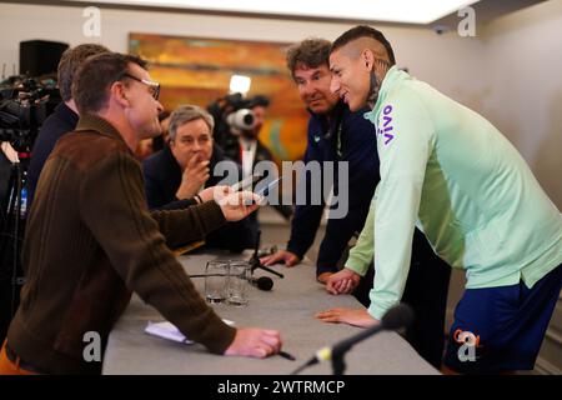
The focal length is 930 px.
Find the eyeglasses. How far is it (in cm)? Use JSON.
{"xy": [147, 83], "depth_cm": 256.0}
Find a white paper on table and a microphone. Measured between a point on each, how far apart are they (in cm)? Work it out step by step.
White paper on table: at (171, 331), depth ≈ 236.4 cm
Microphone: at (346, 344), depth ≈ 190.3 cm
Gap across the image ≈ 41.4 cm
Depth gap = 236.4 - 190.3 = 46.1 cm
Distance = sqrt(gap across the image^2 + depth gap^2) = sqrt(41.4^2 + 46.1^2) = 62.0 cm
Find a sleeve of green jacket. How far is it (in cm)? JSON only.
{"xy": [399, 194], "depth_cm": 246.1}
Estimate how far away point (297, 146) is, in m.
5.502
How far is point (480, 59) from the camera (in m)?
5.551
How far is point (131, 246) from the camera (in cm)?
223.6
